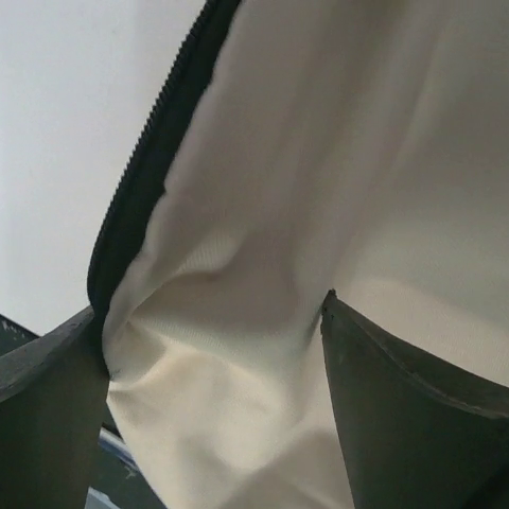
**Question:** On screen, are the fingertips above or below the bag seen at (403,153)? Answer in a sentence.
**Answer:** The fingertips appear below the bag seen at (403,153) in the photo.

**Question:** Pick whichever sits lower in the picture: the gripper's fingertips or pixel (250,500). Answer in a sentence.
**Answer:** Pixel (250,500) is lower in the picture.

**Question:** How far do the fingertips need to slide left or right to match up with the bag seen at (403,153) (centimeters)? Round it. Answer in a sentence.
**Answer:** The side offset from the fingertips to the bag works out to 7 cm to the right.

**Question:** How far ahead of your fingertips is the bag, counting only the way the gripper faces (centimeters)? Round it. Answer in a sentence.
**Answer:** The forward distance from the fingertips along the gripper's pointing direction to the bag is 7 cm.

